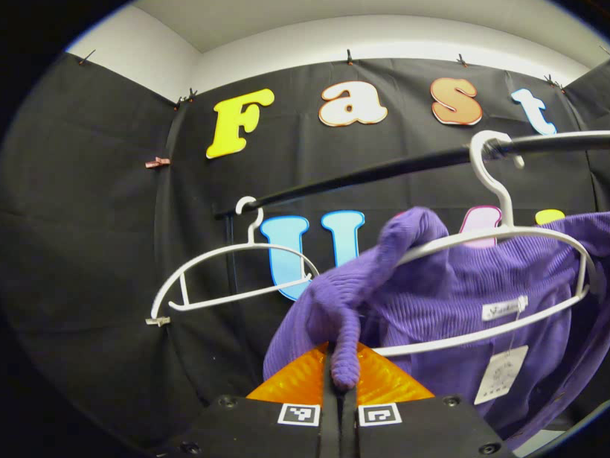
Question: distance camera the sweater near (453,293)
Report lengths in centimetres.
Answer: 15.7

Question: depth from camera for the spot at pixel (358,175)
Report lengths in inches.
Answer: 9.4

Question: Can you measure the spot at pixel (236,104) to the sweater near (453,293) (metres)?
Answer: 1.052

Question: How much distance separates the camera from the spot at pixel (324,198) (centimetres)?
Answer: 72.5

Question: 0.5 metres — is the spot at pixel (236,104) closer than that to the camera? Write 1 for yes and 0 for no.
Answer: 0

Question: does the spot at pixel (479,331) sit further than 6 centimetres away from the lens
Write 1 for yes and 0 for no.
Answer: 1

